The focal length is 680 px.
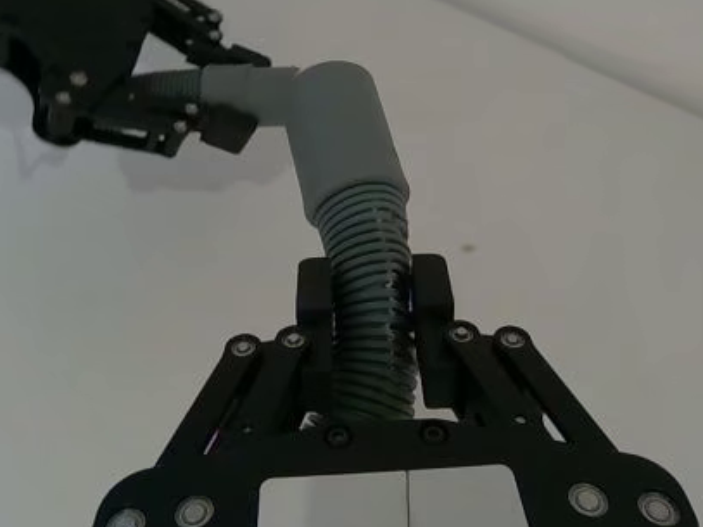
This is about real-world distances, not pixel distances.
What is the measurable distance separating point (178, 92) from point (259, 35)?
0.171 metres

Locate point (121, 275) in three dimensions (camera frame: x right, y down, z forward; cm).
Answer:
(-10.3, 0.5, 30.4)

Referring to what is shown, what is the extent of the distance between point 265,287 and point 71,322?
84mm

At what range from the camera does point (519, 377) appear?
0.480ft

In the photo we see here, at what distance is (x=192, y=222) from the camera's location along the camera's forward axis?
12.49 inches

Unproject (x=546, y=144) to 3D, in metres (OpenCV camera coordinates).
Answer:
(0.095, -0.058, 0.328)

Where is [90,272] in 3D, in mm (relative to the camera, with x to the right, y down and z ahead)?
(-118, 4, 306)

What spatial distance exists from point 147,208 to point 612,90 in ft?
0.794

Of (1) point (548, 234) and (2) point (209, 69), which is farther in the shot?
(1) point (548, 234)

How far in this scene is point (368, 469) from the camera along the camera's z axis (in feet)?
0.375

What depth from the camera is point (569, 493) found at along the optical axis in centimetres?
11.1

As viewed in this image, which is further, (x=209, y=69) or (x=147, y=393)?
(x=147, y=393)

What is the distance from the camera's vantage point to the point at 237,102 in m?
0.237

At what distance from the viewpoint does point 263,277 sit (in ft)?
0.980

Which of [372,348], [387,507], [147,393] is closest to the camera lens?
[387,507]

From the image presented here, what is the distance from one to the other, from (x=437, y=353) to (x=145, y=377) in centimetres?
16.1

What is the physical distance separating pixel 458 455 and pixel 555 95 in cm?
27.2

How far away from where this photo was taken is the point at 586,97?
1.125 feet

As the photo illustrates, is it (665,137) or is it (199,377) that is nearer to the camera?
(199,377)

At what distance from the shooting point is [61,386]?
0.910 ft

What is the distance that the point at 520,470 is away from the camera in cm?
11.4

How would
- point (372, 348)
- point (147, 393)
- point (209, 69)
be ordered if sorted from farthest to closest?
1. point (147, 393)
2. point (209, 69)
3. point (372, 348)

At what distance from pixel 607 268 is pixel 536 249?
1.19 inches
